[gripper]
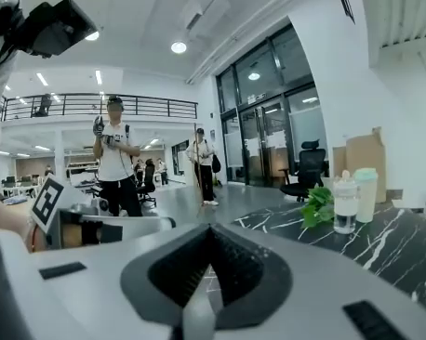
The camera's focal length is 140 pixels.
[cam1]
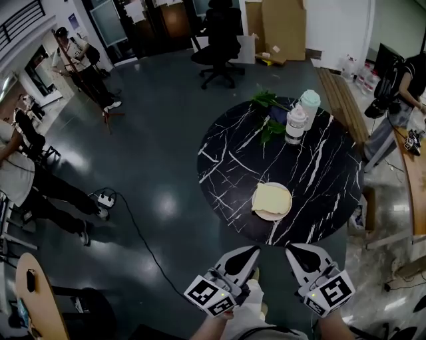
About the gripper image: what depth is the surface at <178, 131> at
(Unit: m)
around 5.32 m

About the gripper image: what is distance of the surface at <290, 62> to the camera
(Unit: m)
around 2.84 m

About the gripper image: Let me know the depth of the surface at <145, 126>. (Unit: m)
around 4.43 m

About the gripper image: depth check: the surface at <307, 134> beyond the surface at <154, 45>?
no

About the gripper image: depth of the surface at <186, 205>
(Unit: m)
around 3.17 m

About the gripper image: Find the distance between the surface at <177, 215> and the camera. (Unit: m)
around 2.63 m

